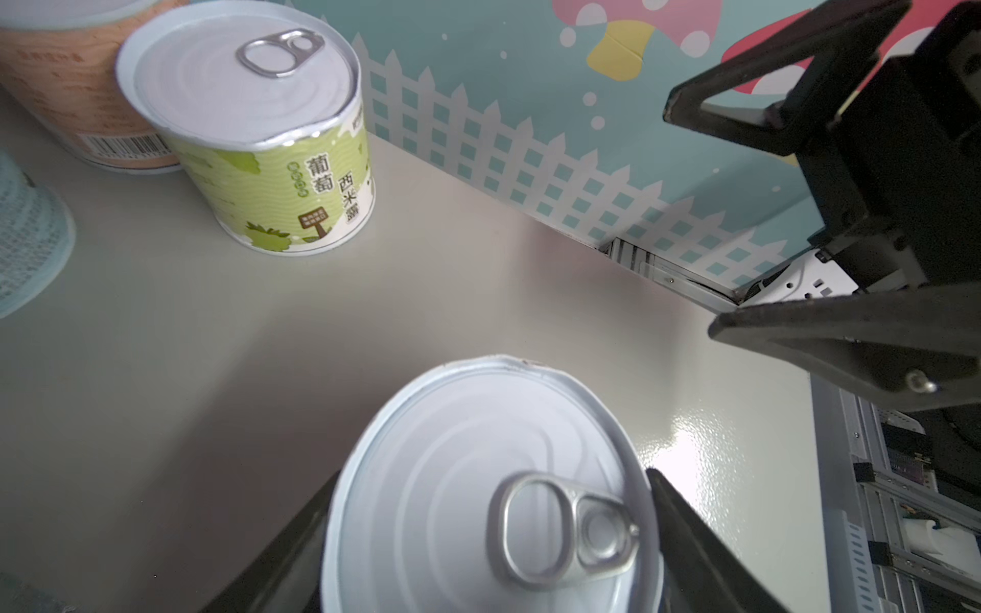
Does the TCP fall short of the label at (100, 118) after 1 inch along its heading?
yes

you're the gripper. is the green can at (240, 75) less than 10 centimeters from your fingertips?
no

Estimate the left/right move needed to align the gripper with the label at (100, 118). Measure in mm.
Roughly 158 millimeters to the left.

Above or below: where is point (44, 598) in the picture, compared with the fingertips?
Point (44, 598) appears below the fingertips in the picture.

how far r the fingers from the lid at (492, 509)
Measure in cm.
About 2.2 centimeters straight-line.

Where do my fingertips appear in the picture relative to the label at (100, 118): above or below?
In the picture, the fingertips are below the label at (100, 118).

